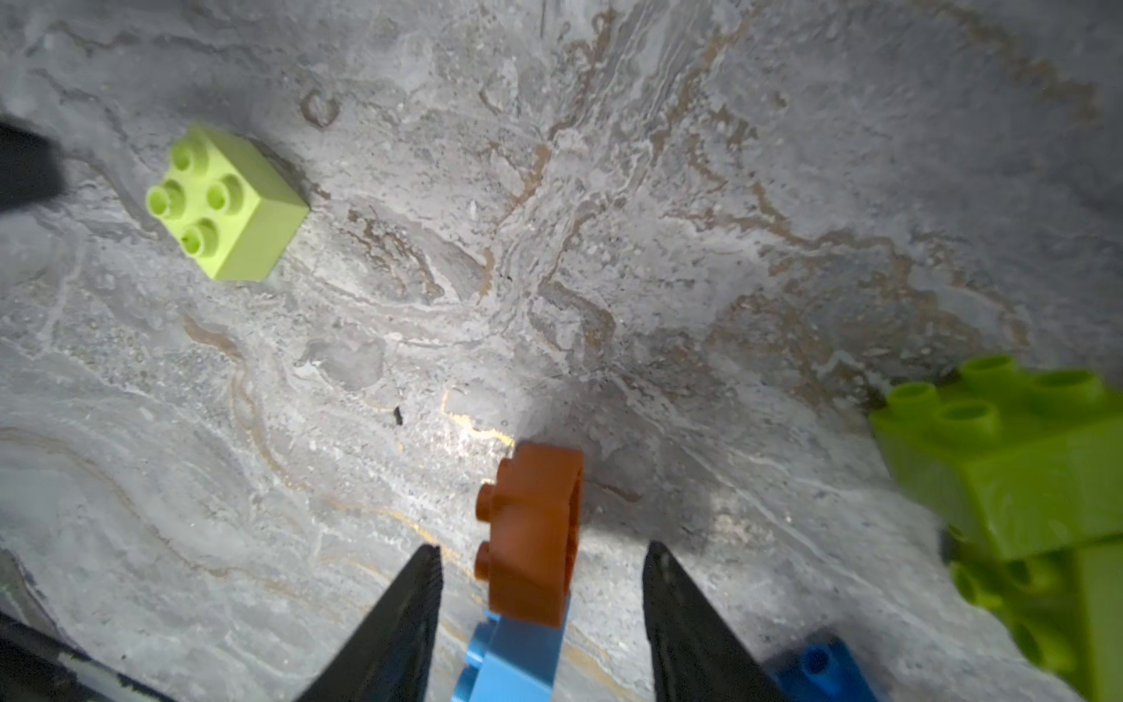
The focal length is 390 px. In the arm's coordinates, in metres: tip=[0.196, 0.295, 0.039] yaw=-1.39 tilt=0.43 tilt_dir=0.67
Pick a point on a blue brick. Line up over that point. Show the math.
Blue brick: at (517, 661)
Where the gripper would land: (548, 564)
Error right in the picture ≈ -0.009 m
Error up in the picture ≈ -0.028 m
Picture right, in the arm's axes = (cos(yaw), sin(yaw)) = (cos(-1.39), sin(-1.39)) = (0.180, -0.984)
Picture up, in the arm's axes = (-sin(yaw), cos(yaw)) = (0.984, 0.180)
Move = error right * picture right + error up * picture up = -0.009 * (0.180, -0.984) + (-0.028) * (0.984, 0.180) = (-0.029, 0.004) m
Target = tip + move = (0.196, 0.295) + (-0.029, 0.004) = (0.167, 0.299) m
Length of the move = sqrt((-0.029)^2 + 0.004^2) = 0.029 m
Lined up already (within 0.02 m)? 0.029 >= 0.02, so no
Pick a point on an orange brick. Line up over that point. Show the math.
Orange brick: at (533, 534)
Where the gripper would land: (548, 564)
Error right in the picture ≈ -0.004 m
Error up in the picture ≈ 0.007 m
Picture right, in the arm's axes = (cos(yaw), sin(yaw)) = (cos(-1.39), sin(-1.39)) = (0.180, -0.984)
Picture up, in the arm's axes = (-sin(yaw), cos(yaw)) = (0.984, 0.180)
Move = error right * picture right + error up * picture up = -0.004 * (0.180, -0.984) + 0.007 * (0.984, 0.180) = (0.006, 0.005) m
Target = tip + move = (0.196, 0.295) + (0.006, 0.005) = (0.202, 0.300) m
Length of the move = sqrt(0.006^2 + 0.005^2) = 0.008 m
Lined up already (within 0.02 m)? 0.008 < 0.02, so yes
